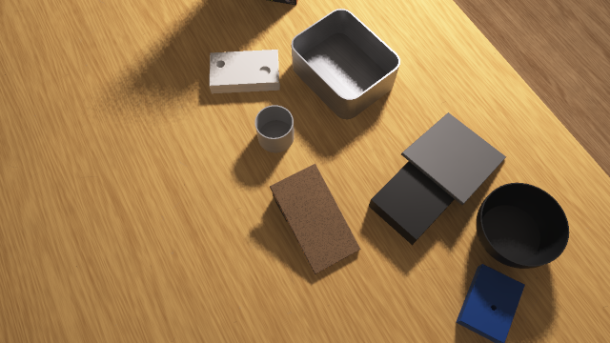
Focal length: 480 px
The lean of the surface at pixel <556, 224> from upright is 11 deg.
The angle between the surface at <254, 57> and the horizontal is 0 deg.
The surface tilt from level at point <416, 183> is 0 deg.
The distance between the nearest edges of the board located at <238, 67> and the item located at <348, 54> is 16 mm.
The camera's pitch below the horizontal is 67 deg.
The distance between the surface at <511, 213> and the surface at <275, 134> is 264 mm.
